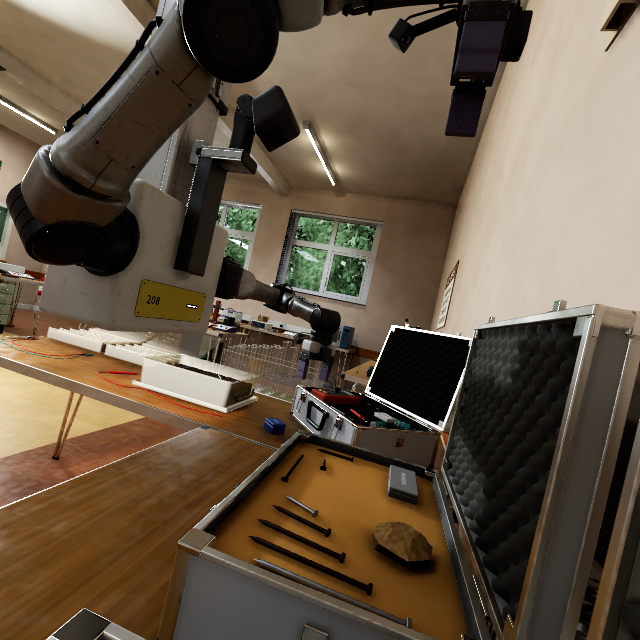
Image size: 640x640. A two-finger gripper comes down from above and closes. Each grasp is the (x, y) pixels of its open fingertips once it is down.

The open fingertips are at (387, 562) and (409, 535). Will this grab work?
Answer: Yes

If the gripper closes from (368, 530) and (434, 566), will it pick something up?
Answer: Yes

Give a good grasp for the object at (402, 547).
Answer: [[368, 530], [432, 570]]

